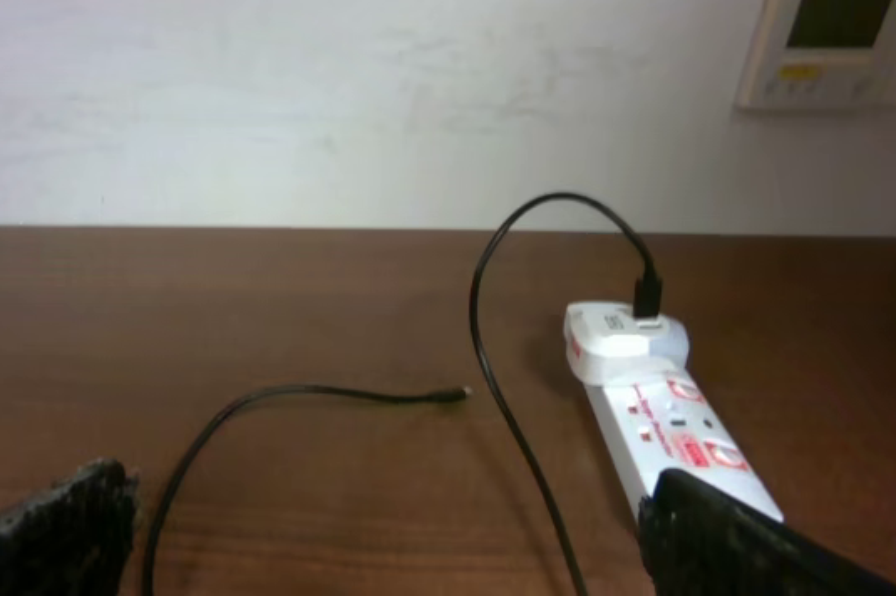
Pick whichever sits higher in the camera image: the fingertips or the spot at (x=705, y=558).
The fingertips
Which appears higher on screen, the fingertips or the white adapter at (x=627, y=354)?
The white adapter at (x=627, y=354)
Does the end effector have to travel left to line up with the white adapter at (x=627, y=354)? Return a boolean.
False
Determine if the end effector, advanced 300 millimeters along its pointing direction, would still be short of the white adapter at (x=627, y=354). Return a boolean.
False
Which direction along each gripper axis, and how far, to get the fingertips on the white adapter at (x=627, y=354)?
141 millimeters to the right / 101 millimeters down / 215 millimeters forward
